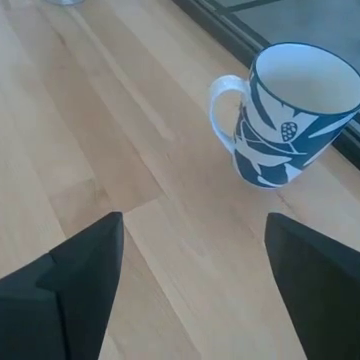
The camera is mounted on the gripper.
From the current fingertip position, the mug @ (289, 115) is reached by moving 0.078 metres right, 0.018 metres up and 0.135 metres forward.
